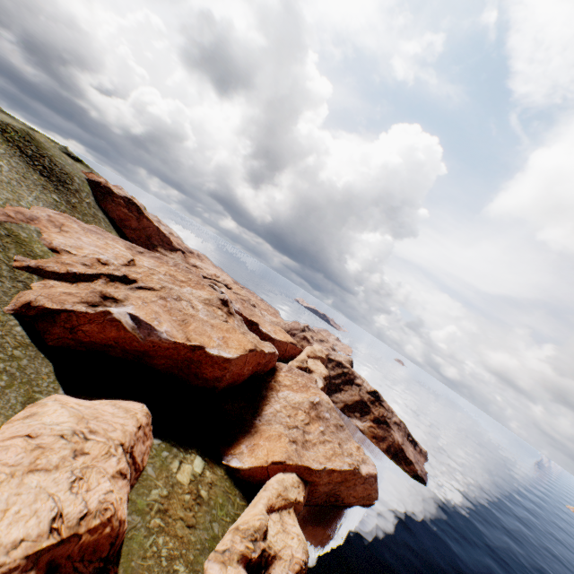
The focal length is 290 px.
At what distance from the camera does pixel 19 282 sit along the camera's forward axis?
95.5ft

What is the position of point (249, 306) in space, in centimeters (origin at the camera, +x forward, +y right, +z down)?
(7994, -1037, 537)

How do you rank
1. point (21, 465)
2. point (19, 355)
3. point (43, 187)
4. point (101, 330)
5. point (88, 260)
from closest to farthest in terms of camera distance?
point (21, 465), point (19, 355), point (101, 330), point (88, 260), point (43, 187)

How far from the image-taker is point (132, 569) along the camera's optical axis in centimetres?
1836

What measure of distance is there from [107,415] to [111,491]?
7.52m

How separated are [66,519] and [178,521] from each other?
11.4 metres

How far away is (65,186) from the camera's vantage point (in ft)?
173

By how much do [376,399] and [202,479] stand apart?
57.6 m

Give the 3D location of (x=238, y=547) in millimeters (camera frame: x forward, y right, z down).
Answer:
(24062, -4098, 21844)

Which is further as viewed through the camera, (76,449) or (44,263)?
(44,263)

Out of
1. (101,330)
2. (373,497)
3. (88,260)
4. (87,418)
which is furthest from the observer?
(373,497)

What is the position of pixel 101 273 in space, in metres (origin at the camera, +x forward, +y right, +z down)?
(36.88, -23.80, -1.79)

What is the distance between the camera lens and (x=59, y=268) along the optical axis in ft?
109

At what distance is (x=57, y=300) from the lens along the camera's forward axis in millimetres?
28016

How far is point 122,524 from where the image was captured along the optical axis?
17.6m

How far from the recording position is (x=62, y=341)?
27.4m

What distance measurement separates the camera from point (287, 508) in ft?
99.5

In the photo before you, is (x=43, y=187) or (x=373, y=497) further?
(x=43, y=187)

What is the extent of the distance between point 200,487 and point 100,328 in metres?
18.4

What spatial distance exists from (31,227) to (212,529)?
40.8 m

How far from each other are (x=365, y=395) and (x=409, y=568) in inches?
1548

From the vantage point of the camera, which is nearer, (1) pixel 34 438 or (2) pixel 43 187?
(1) pixel 34 438

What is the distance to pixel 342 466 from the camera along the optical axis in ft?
124
